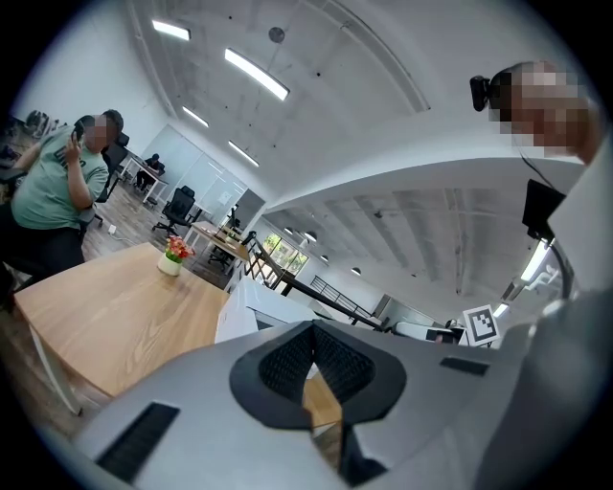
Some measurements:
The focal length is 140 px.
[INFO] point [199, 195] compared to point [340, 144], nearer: point [340, 144]
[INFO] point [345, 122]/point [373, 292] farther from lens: point [373, 292]
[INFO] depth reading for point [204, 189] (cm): 390
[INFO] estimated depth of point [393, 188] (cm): 105
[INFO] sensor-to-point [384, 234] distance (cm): 412
